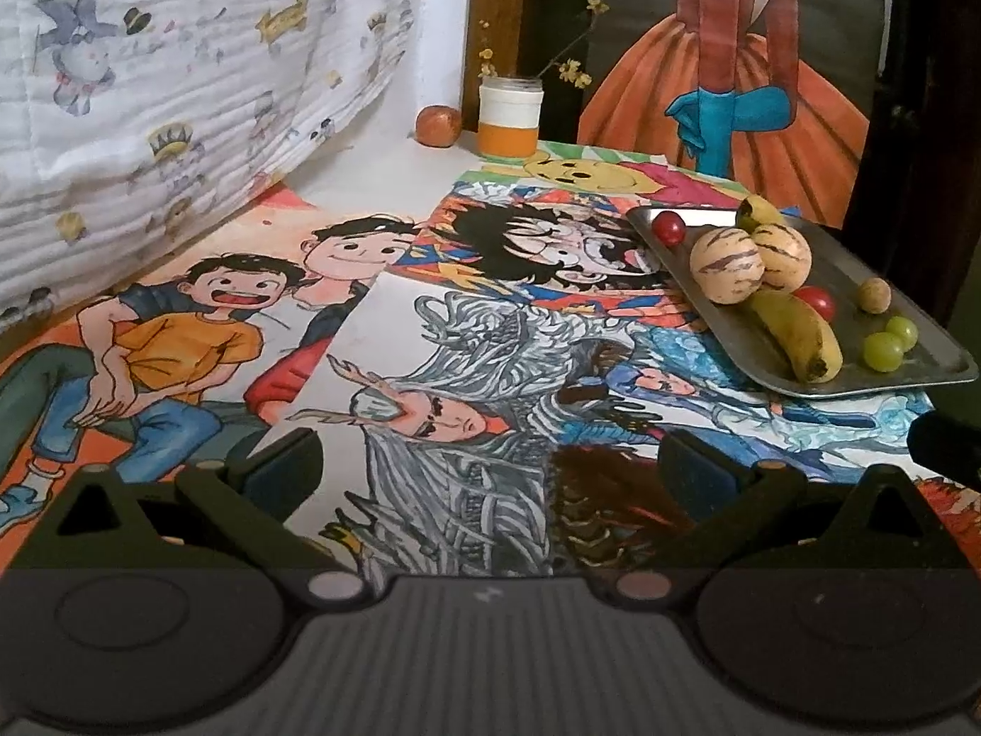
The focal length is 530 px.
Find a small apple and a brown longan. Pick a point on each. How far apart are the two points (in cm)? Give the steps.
Small apple: at (439, 127), depth ~ 68.1 cm
Brown longan: at (873, 295), depth ~ 31.4 cm
Difference across the image ~ 42.1 cm
Depth difference = 68.1 - 31.4 = 36.7 cm
Straight-line distance = sqrt(difference across the image**2 + depth difference**2) = sqrt(42.1**2 + 36.7**2) = 55.9 cm
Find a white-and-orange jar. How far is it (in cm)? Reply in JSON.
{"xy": [512, 120], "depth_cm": 63.5}
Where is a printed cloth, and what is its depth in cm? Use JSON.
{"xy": [131, 28], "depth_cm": 19.1}
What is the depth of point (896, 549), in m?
0.050
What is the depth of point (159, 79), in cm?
22.2
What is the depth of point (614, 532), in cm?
14.9
